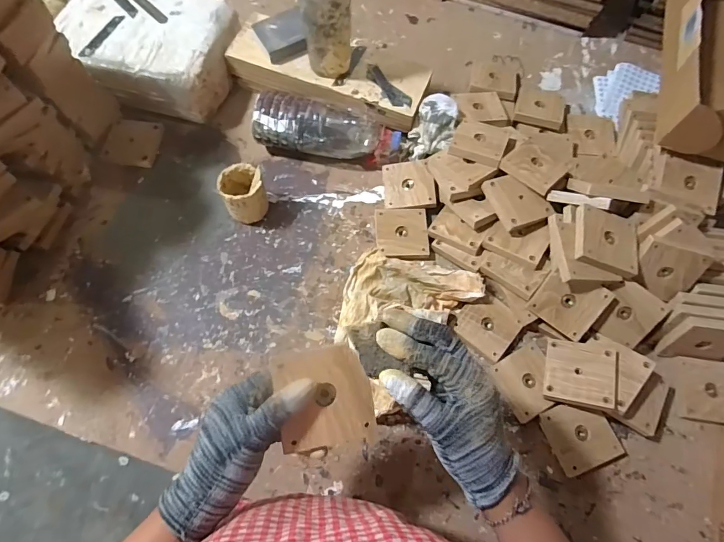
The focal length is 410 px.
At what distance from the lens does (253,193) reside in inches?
23.86

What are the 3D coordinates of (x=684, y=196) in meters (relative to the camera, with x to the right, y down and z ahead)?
(0.463, -0.107, 0.595)

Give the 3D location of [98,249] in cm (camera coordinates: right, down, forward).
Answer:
(-39.9, -3.2, 62.8)

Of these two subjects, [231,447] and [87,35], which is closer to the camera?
[231,447]

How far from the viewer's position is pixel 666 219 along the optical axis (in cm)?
55.7

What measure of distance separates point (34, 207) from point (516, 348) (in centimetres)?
70.3

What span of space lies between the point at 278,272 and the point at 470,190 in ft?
1.036

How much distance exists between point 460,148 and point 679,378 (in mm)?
461

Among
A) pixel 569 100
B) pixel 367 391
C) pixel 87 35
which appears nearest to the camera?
pixel 367 391

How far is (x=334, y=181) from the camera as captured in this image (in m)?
0.698

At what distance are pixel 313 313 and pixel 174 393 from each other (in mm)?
210

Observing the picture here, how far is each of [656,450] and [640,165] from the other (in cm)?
43.3

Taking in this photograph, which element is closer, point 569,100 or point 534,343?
point 534,343

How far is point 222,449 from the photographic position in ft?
1.030

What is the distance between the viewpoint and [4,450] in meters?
1.213

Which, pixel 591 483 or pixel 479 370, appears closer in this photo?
pixel 479 370

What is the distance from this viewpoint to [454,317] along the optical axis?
60.9 cm

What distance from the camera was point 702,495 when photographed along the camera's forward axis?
21.30 inches

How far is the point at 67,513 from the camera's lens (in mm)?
1193

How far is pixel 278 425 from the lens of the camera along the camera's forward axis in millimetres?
333

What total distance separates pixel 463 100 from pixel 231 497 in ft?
2.262

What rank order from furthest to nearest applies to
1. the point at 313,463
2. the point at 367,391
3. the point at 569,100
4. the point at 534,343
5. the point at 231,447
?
the point at 569,100
the point at 534,343
the point at 313,463
the point at 367,391
the point at 231,447

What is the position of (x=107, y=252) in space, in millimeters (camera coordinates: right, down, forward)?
(-385, -28, 627)
